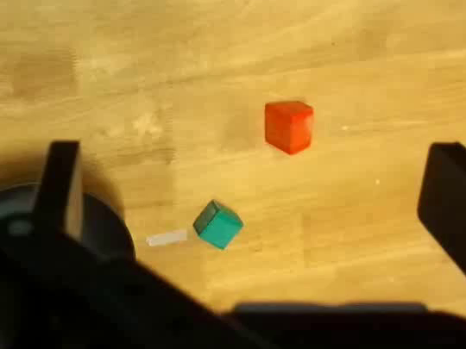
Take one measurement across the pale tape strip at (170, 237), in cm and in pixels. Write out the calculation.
Physical size ≈ 4.2 cm
Endpoints: (146, 242), (188, 234)
Size in the image = √((188 − 146)² + (242 − 234)²) = 43 px
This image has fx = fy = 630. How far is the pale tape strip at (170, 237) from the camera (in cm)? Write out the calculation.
Depth = focal length × physical size / size in the image = 630 × 4.2 / 43 = 61.5 cm
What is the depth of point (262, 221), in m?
0.631
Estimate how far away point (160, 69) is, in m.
0.566
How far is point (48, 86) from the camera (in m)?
0.555
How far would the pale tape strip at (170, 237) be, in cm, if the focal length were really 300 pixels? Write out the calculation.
Depth = focal length × physical size / size in the image = 300 × 4.2 / 43 = 29.3 cm
